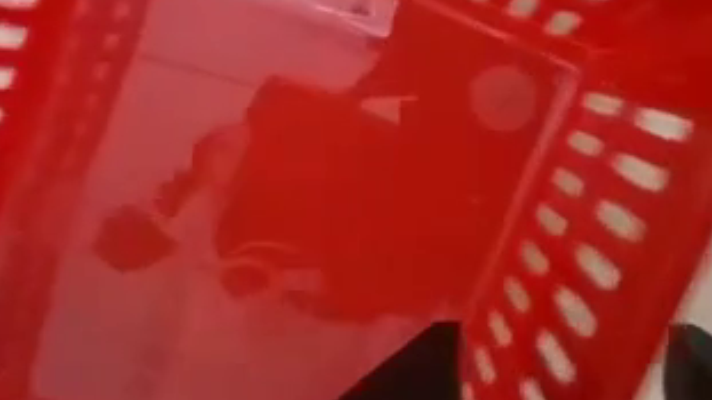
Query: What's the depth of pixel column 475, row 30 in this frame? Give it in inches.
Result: about 5.1 in
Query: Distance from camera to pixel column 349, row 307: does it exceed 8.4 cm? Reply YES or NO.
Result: YES
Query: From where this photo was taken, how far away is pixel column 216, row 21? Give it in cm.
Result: about 13.6 cm
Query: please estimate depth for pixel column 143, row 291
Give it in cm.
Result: about 14.8 cm
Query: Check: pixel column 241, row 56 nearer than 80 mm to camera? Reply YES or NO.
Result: NO
